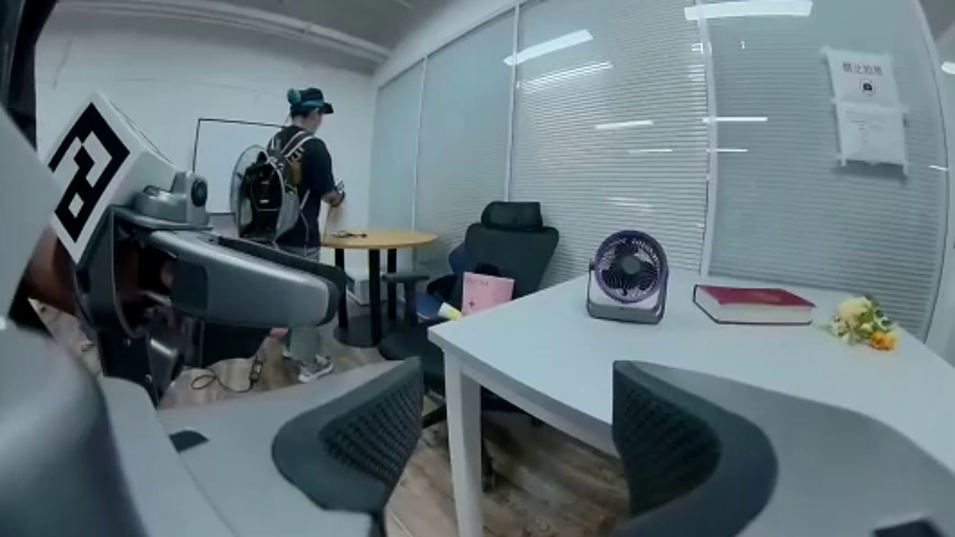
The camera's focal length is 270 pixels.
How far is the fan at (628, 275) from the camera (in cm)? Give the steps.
Actual span ≈ 16.5 cm
Opposite edges: (589, 272), (668, 280)
Apparent span = √((668 − 589)² + (280 − 272)²) = 79 px
Depth = focal length × actual span ÷ apparent span = 270 × 16.5 ÷ 79 = 56.4 cm
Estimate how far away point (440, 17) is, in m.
2.179
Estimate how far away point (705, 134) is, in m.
0.979
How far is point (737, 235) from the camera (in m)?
0.916
